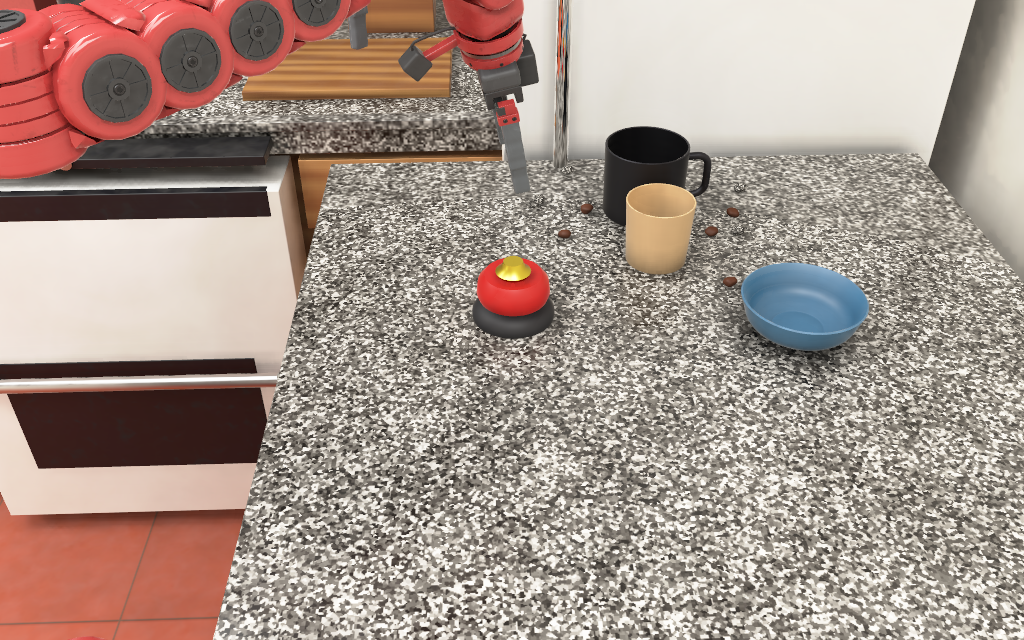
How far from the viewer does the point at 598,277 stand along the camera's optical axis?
128.5 cm

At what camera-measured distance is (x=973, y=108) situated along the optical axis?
1.628 m

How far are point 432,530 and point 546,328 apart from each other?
34.6 cm

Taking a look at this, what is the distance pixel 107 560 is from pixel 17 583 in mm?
177

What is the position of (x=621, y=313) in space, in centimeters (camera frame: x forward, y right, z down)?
(122.0, 13.9, -0.8)

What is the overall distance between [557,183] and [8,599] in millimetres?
1425

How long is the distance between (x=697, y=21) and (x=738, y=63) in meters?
0.099

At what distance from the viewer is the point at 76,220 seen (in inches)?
64.61

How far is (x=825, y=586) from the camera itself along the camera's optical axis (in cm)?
88.1

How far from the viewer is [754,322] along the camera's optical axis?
3.758 ft

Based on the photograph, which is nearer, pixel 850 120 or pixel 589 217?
pixel 589 217

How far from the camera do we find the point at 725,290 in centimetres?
126.0

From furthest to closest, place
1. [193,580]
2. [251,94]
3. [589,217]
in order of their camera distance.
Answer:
[193,580] > [251,94] > [589,217]

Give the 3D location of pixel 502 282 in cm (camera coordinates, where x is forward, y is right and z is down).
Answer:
(116.8, -1.2, -4.6)

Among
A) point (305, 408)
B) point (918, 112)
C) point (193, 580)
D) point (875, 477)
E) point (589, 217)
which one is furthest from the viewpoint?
point (193, 580)

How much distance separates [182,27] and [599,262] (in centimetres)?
73.2

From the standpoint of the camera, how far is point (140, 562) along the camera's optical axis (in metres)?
2.030

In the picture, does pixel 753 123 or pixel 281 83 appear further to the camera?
pixel 281 83

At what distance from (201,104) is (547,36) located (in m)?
0.841

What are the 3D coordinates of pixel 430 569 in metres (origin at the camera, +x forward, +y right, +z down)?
(0.897, -0.076, 0.233)

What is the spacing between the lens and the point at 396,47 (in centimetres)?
190.6

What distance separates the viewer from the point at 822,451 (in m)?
1.021

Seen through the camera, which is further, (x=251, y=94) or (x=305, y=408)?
(x=251, y=94)
